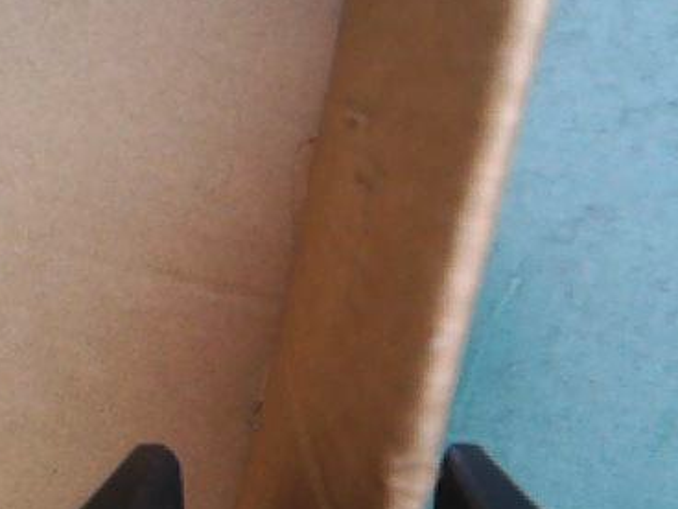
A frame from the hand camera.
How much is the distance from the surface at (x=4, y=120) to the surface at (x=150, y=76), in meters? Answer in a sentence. The distance from the surface at (x=4, y=120) to the surface at (x=150, y=76) is 0.03 meters.
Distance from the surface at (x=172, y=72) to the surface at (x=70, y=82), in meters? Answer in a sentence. The actual distance between the surface at (x=70, y=82) and the surface at (x=172, y=72) is close to 0.02 meters.
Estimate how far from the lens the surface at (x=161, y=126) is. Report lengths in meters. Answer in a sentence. Looking through the camera, the surface at (x=161, y=126) is about 0.17 meters away.
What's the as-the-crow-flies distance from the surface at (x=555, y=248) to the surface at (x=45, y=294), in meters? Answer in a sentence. The actual distance between the surface at (x=555, y=248) and the surface at (x=45, y=294) is close to 0.10 meters.
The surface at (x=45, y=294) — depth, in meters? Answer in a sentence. The surface at (x=45, y=294) appears at a camera distance of 0.17 meters.
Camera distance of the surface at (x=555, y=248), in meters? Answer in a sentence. The surface at (x=555, y=248) lies at roughly 0.18 meters from the camera.
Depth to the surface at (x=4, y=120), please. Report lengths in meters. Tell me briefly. The camera depth at the surface at (x=4, y=120) is 0.17 meters.
